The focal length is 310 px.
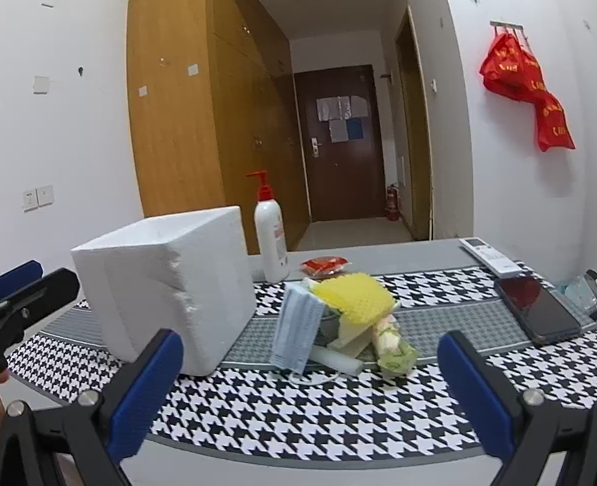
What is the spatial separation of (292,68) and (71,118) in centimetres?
314.4

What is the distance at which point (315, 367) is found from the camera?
31.4 centimetres

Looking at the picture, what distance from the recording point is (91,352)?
0.369 metres

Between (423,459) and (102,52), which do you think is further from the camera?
(102,52)

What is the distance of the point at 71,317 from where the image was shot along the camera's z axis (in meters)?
0.483

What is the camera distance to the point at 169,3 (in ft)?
4.231

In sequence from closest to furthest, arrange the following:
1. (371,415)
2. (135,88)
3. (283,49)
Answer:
(371,415) → (135,88) → (283,49)

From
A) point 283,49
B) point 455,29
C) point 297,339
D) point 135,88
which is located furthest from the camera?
point 283,49

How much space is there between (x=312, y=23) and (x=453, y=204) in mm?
2846

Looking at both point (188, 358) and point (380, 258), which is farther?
point (380, 258)

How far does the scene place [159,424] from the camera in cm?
24.2

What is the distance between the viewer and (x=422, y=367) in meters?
0.280

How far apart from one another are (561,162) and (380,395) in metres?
1.613

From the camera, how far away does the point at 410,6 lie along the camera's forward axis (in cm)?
160.6

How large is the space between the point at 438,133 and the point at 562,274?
1.167 meters

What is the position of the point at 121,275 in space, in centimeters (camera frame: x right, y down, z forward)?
(-19.4, 3.6, 29.4)

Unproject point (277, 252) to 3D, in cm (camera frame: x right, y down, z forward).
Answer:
(-3.8, 1.7, 53.6)

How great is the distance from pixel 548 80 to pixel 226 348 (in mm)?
1759

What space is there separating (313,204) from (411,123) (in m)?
1.827

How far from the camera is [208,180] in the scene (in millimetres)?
1590

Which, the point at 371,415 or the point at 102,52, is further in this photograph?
the point at 102,52

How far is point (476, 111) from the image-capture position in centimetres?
113.7

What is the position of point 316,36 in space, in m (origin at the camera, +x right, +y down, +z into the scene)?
(0.213, -2.729, 3.387)
